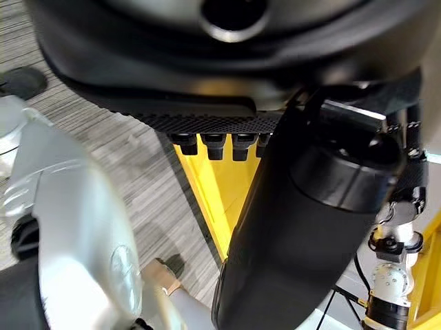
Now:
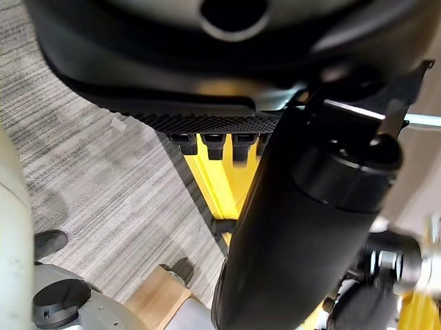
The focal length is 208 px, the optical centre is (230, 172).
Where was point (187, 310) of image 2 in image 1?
[177, 298]
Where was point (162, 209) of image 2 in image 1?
[162, 210]
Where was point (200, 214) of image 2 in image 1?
[194, 216]
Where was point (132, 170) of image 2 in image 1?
[140, 177]
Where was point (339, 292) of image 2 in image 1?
hidden
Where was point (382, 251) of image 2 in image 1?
hidden
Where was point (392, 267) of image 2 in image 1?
hidden
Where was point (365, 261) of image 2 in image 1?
hidden
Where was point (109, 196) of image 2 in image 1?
[120, 196]
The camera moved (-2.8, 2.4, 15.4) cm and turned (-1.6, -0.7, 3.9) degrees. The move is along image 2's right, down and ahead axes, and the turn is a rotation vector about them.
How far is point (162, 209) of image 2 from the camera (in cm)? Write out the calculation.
In image 1: (162, 210)
Lens distortion: small
With the camera's turn undone = (162, 210) rotated by (1.6, 0.7, -3.9) degrees = (168, 208)
Disparity in x = 168 − 162 = 6 px, too small to triangulate
Depth by eye ≈ 78.9 cm
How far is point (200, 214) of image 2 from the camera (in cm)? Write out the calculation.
In image 1: (194, 216)
Lens distortion: small
With the camera's turn undone = (194, 216) rotated by (1.6, 0.7, -3.9) degrees = (200, 212)
Disparity in y = 212 − 214 = -2 px, too small to triangulate
Depth by eye ≈ 96.6 cm
